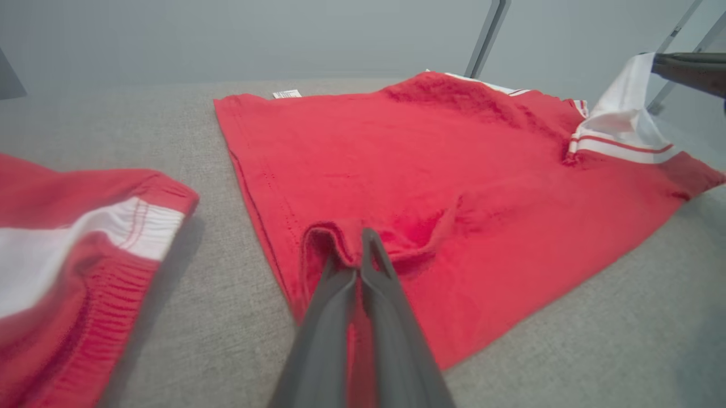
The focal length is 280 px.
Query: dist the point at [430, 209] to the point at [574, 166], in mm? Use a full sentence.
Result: The point at [430, 209] and the point at [574, 166] are 153 mm apart.
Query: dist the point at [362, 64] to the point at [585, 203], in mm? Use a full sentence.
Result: The point at [362, 64] and the point at [585, 203] are 578 mm apart.
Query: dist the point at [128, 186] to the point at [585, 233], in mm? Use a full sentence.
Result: The point at [128, 186] and the point at [585, 233] are 252 mm apart.
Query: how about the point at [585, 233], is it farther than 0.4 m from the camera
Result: No.
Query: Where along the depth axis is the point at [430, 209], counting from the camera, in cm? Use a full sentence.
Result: Seen from the camera, the point at [430, 209] lies at a depth of 17.3 cm.
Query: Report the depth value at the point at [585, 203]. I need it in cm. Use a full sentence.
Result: The camera sees the point at [585, 203] at a depth of 19.9 cm.
